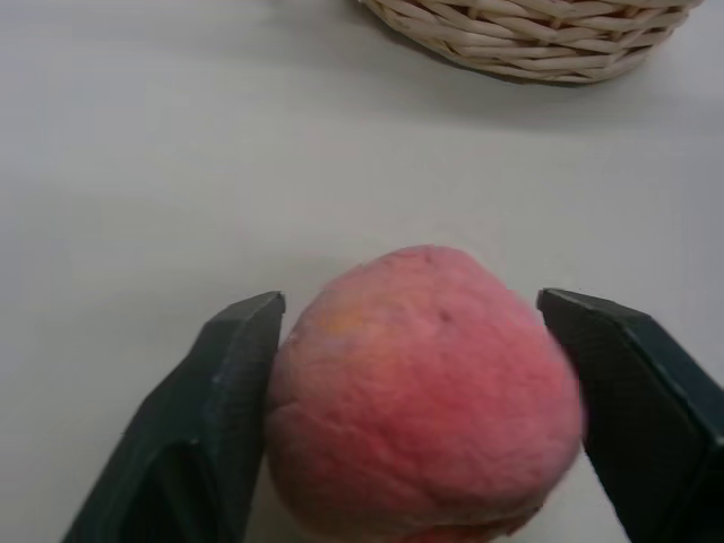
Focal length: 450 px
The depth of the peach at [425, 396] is 61 mm.
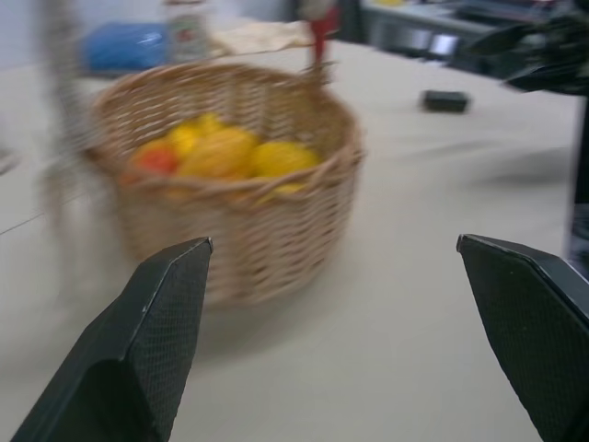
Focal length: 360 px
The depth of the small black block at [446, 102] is 546 mm.
